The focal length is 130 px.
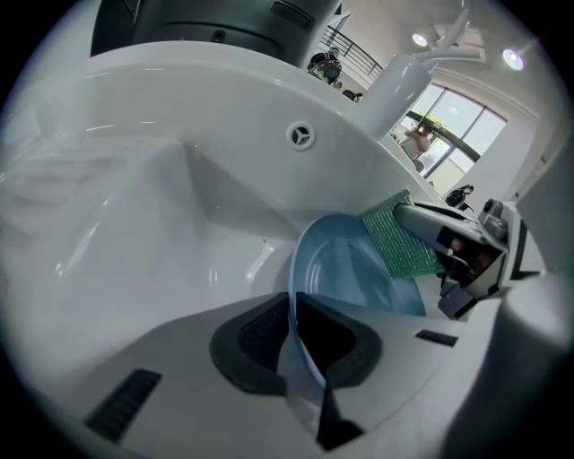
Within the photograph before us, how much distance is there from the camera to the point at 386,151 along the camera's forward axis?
135 millimetres

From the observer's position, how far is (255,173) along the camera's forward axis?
4.93 inches

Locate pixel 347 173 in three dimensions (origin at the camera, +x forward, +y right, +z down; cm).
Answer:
(14.9, 6.9, -6.4)

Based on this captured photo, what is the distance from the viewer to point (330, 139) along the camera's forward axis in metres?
0.116

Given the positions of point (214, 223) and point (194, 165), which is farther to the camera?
point (214, 223)

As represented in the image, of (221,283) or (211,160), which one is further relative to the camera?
(221,283)

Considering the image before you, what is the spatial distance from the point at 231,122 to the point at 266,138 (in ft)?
0.104

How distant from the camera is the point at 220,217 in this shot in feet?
0.450

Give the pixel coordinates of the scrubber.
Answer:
(400,241)

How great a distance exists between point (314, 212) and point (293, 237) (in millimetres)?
45

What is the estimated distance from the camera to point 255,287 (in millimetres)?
136

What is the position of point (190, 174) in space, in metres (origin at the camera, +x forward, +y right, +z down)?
(0.097, -0.085, -0.046)

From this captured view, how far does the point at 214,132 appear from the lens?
88mm

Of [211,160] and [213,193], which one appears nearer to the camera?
[211,160]

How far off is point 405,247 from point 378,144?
138 mm

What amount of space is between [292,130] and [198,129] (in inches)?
3.08

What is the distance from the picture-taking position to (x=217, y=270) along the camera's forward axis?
125mm

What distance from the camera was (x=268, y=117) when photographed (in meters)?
0.092

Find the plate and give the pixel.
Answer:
[358, 279]
